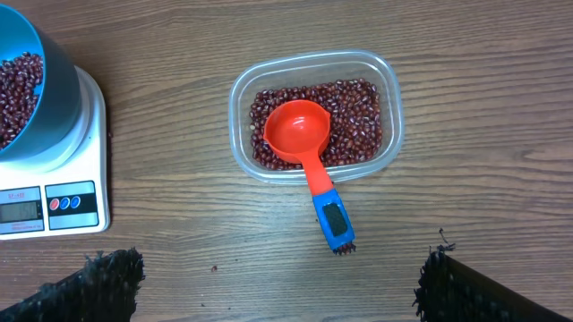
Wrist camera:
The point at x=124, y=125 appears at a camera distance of 37.3 cm.
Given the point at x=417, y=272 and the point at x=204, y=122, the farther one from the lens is the point at x=204, y=122.
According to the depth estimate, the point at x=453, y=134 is 31.6 cm from the camera.
